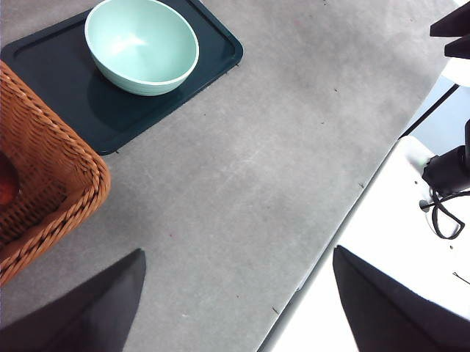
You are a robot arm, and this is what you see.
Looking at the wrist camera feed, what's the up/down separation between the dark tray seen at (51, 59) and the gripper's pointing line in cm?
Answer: 6 centimetres up
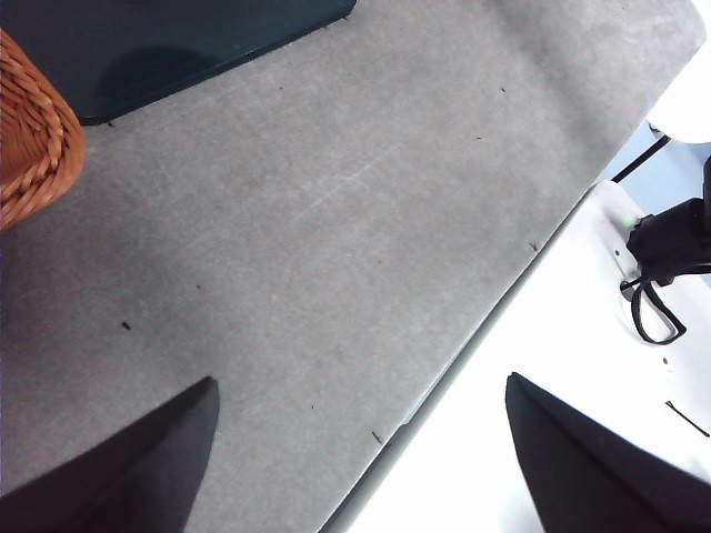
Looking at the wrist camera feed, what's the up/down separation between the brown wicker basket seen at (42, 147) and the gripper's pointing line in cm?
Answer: 4 centimetres up
